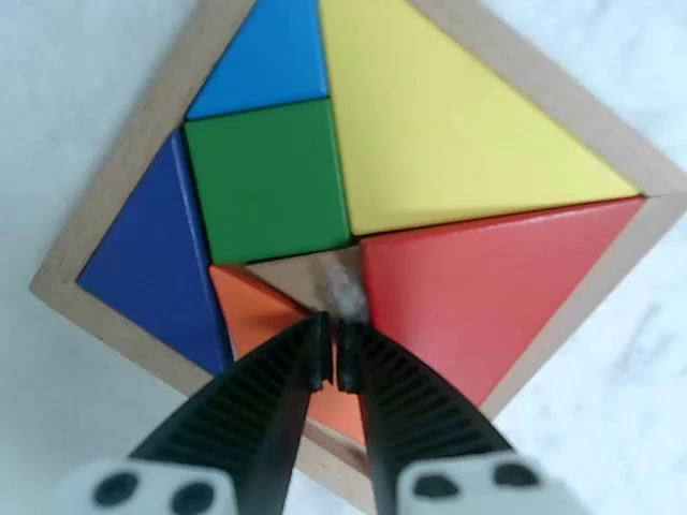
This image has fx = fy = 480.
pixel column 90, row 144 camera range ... 122 millimetres.
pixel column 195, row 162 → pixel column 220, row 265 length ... 26 millimetres.
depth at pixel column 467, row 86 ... 111 millimetres.
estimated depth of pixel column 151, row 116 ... 114 millimetres.
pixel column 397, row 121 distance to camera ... 113 millimetres.
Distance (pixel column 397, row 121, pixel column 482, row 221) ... 32 millimetres.
